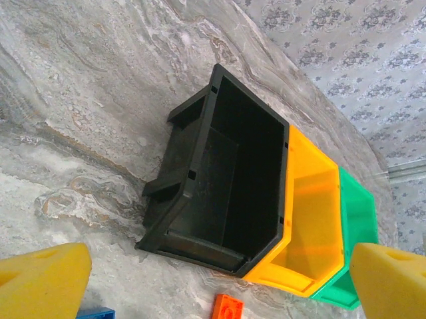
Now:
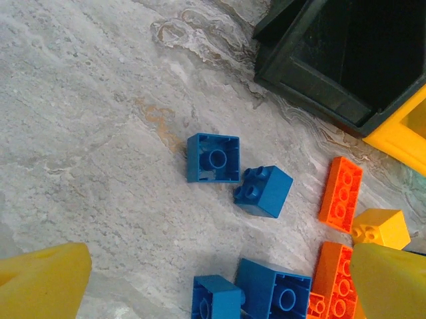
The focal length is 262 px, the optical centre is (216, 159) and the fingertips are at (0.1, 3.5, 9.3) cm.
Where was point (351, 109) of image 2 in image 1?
[225, 260]
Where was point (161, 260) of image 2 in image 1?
out of view
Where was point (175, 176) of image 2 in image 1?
out of view
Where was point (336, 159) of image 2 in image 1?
[219, 296]
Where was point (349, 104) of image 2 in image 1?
[222, 257]
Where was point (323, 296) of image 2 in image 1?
out of view
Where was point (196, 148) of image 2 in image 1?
out of view
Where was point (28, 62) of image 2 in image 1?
out of view
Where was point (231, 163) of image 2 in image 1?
out of view
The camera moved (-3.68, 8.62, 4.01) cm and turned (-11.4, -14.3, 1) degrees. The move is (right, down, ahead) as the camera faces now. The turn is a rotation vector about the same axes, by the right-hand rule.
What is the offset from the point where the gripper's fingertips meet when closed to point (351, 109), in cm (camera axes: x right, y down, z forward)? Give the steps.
In image 1: (225, 260)
Lens distortion: small
With the camera's turn undone = (225, 260) rotated by (11.4, 14.3, -1) degrees = (292, 206)
Parallax in y = 206 - 109 = 97 px
Pixels from centre = 206 - 159 = 47 px
Depth = (focal length * move down - pixels from centre * move ahead) / parallax = (262 * 8.62 - 47 * 4.01) / 97 = (2258.44 - 188.47) / 97 = 2069.97 / 97 = 21.3 cm
Right of the camera ≈ 11.1 cm
Down from the camera ≈ -4.2 cm
Offset = (right, down, depth) - fingertips = (11.1, -4.2, 21.3) - (0.1, 3.5, 9.3) = (11.0, -7.7, 12.0) cm
Between the fingers? no
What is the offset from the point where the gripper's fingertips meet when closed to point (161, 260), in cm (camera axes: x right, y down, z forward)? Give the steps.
In image 1: out of view, so can't triangulate
Estimated depth ≈ 17.0 cm
Right of the camera = (x - centre x) * depth / focal length = (161 - 216) * 17.0 / 262 = -3.6 cm
Down from the camera = (y - centre y) * depth / focal length = (260 - 159) * 17.0 / 262 = 6.6 cm
Offset = (right, down, depth) - fingertips = (-3.6, 6.6, 17.0) - (0.1, 3.5, 9.3) = (-3.7, 3.1, 7.7) cm
Between the fingers? no
